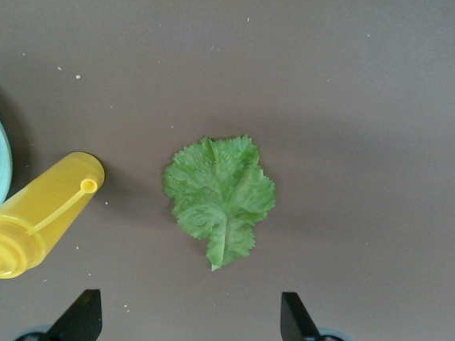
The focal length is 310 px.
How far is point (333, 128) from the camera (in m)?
0.319
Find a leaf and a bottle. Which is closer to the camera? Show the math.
Leaf: pixel (221, 193), depth: about 33.4 cm
Bottle: pixel (13, 239), depth: about 19.0 cm
Comparison: 19.0 < 33.4
Answer: bottle
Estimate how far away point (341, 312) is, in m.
0.430
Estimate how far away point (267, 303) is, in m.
0.419
